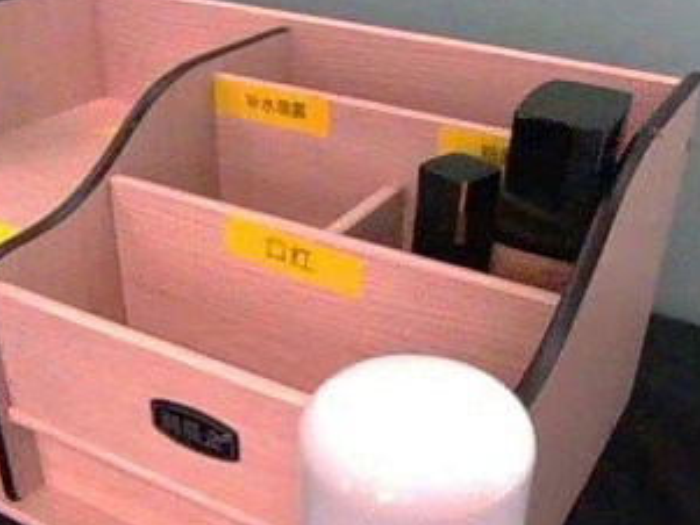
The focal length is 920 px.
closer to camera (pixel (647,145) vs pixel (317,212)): pixel (647,145)
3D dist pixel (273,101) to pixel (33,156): 11.4 cm
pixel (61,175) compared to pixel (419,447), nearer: pixel (419,447)
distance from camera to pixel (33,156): 38.5 cm
